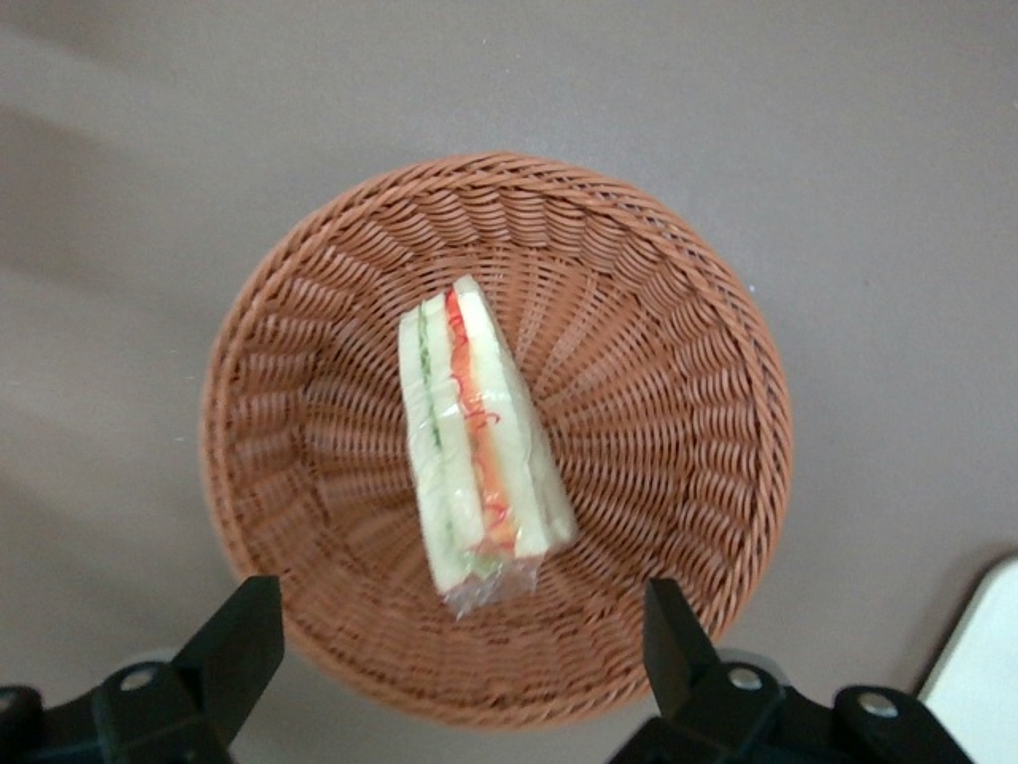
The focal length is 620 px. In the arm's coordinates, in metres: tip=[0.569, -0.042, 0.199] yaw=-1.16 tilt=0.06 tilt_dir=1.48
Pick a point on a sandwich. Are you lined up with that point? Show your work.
Sandwich: at (474, 440)
Spot straight below the gripper: (492, 497)
Offset right in the picture ≈ -0.009 m
Offset up in the picture ≈ 0.019 m
Picture right, in the arm's axes = (cos(yaw), sin(yaw)) = (cos(-1.16), sin(-1.16)) = (0.399, -0.917)
Picture up, in the arm's axes = (-sin(yaw), cos(yaw)) = (0.917, 0.399)
Move = offset right × picture right + offset up × picture up = -0.009 × (0.399, -0.917) + 0.019 × (0.917, 0.399) = (0.014, 0.016) m
Target = tip + move = (0.569, -0.042) + (0.014, 0.016) = (0.583, -0.026) m
Distance to move = √(0.014² + 0.016²) = 0.021 m
Lined up (within 0.02 m)? 0.021 ≥ 0.02, so no
